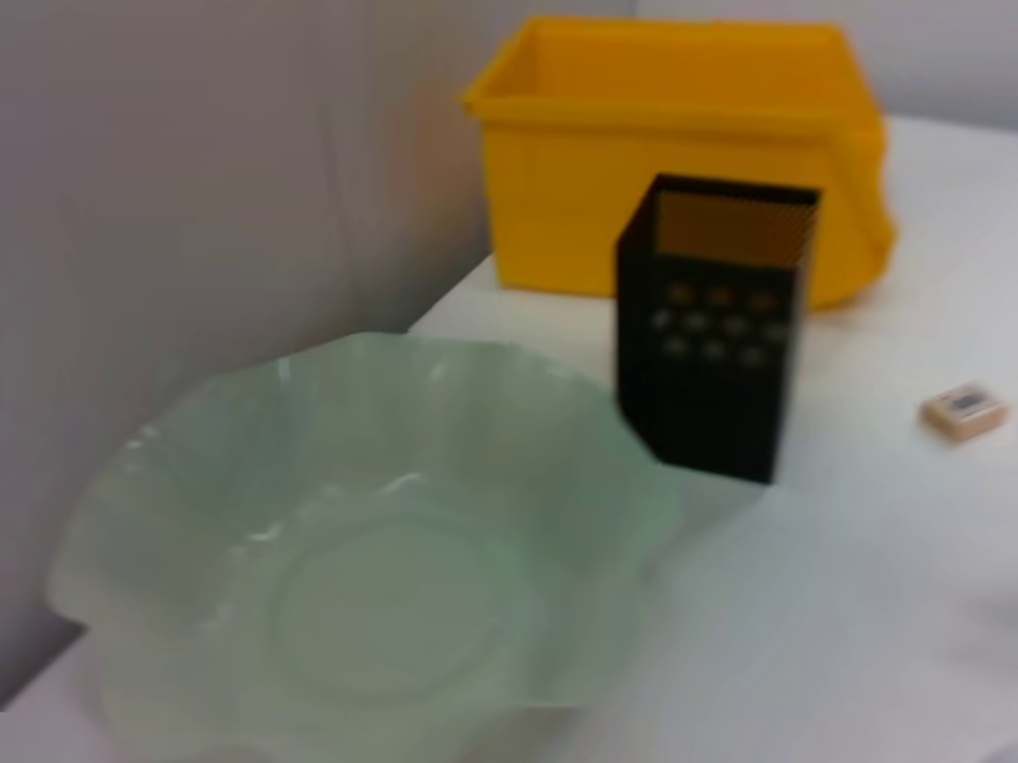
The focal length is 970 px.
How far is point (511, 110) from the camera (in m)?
0.481
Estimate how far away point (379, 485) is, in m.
0.428
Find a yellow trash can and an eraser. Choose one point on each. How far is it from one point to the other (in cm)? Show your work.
Yellow trash can: pixel (592, 107), depth ~ 47.0 cm
Eraser: pixel (966, 412), depth ~ 43.4 cm
Gap in the image plane ~ 21.9 cm
Depth gap = 47.0 - 43.4 = 3.6 cm
Distance = sqrt(gap in the image plane**2 + depth gap**2) = sqrt(21.9**2 + 3.6**2) = 22.2 cm
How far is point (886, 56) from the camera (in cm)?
75.9
